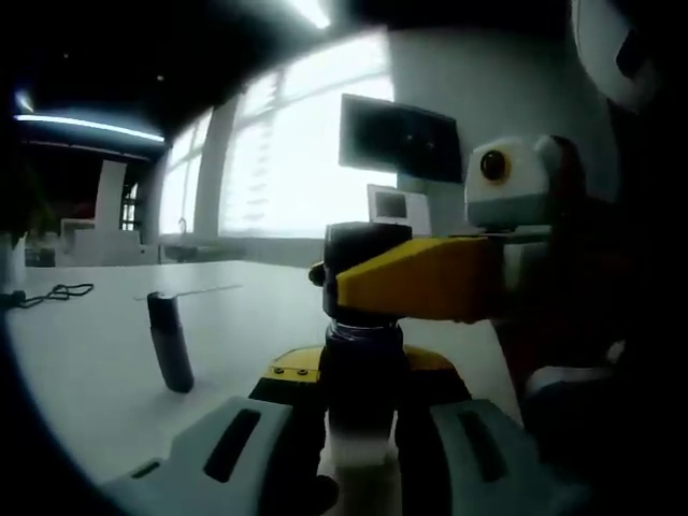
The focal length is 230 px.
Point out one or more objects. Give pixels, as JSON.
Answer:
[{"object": "white counter", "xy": [87, 366]}]

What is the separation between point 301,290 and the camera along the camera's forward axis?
1.804ft

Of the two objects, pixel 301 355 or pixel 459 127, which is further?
pixel 459 127

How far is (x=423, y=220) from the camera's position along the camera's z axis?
1.094 meters

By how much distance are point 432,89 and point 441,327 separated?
4.502 ft

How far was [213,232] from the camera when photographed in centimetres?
200.3

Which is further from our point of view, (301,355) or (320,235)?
(320,235)

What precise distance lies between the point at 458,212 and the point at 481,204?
102.7 cm

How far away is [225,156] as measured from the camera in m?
1.916

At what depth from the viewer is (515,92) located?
0.822 meters

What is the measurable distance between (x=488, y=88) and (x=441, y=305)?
1495 mm

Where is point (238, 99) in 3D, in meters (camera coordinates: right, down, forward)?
(-1.266, -1.695, 1.871)

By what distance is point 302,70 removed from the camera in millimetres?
1492

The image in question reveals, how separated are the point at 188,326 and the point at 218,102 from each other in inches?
121.27

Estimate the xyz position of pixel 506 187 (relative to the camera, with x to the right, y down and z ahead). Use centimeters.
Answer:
(10.8, -4.6, 12.9)

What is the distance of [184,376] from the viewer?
0.128 metres

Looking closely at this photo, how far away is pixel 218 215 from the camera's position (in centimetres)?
195.3

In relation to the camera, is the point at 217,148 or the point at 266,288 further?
the point at 217,148
